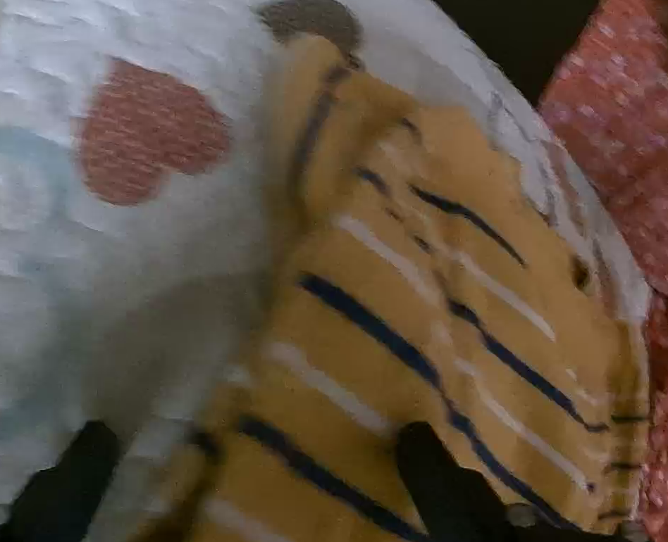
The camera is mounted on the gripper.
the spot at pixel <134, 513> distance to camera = 10 centimetres
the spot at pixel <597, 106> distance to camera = 42 centimetres
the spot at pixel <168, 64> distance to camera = 15 centimetres
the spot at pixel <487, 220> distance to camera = 19 centimetres
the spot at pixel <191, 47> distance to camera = 16 centimetres
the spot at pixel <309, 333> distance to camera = 11 centimetres
